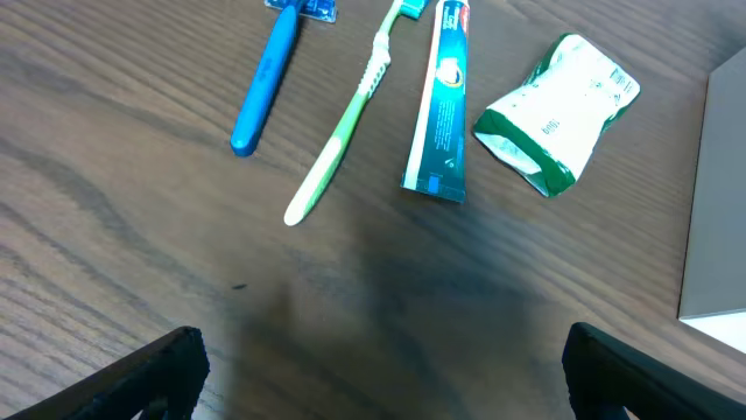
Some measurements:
Measured in 3D, the distance from the green Dettol soap packet @ (540,127) to the toothpaste tube @ (434,174) is 5.6 cm.
The breadth of the green Dettol soap packet @ (540,127) is about 4.7 cm.
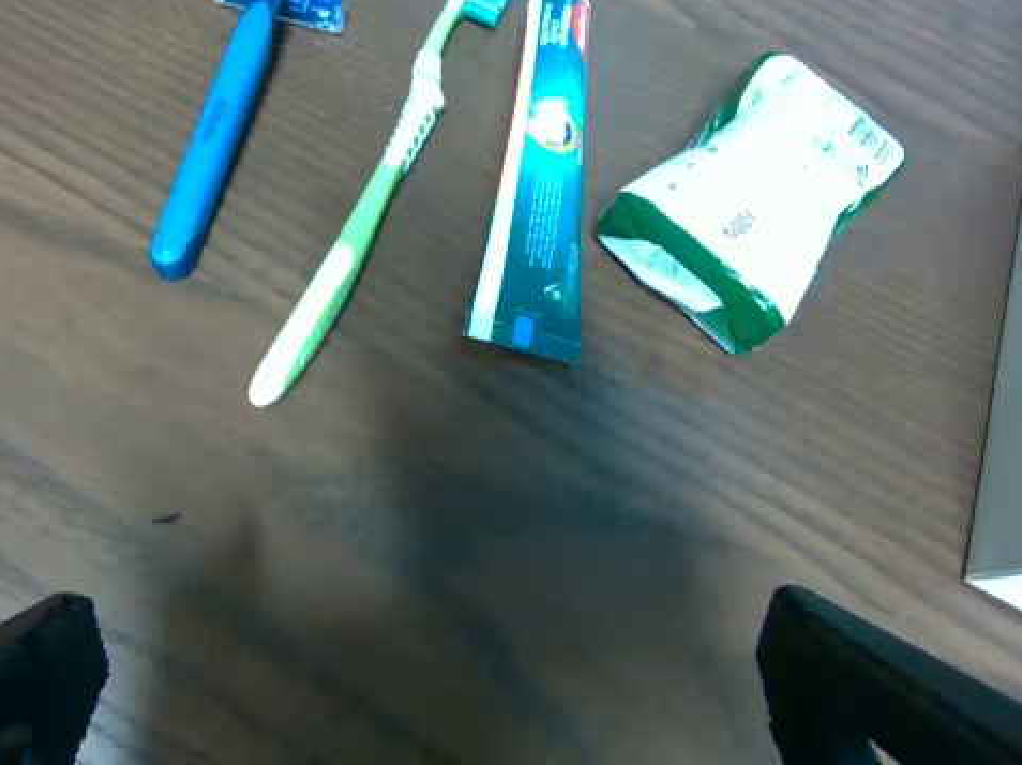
Measured in 3D, the distance from the toothpaste tube @ (525,307) to the green Dettol soap packet @ (720,226) is 5.5 cm.
